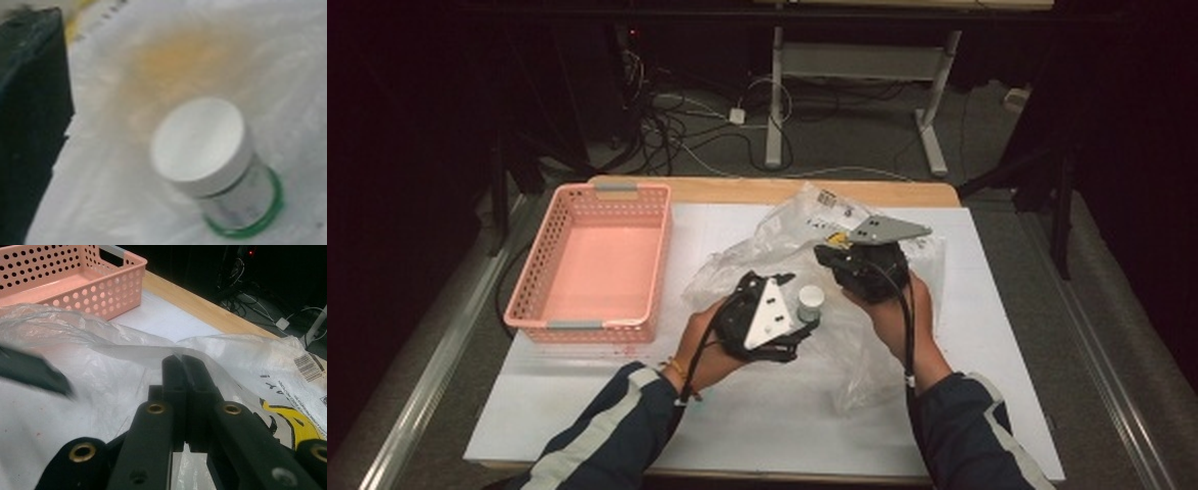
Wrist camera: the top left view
In this picture, how far from the camera is point x=120, y=184? Round it.
Approx. 11 in
Can you tell how far the small white-capped bottle at x=216, y=166 is from the camera? Round it.
Approx. 7 in
Which has the larger distance to the camera, point x=263, y=67 or point x=83, y=65?
Point x=83, y=65
Please estimate how far point x=120, y=184 lies from the small white-capped bottle at x=216, y=166. Round it.
Approx. 4 in
Can you see whether point x=108, y=127 or point x=307, y=136 is farther from the camera?
Point x=108, y=127
Camera-to-point x=10, y=209 range? Round it.
Approx. 3 in
Distance between point x=83, y=65 and point x=10, y=74 please
Round it.
Approx. 10 in
What is the distance between the camera and point x=10, y=74? Round it.
Approx. 3 in
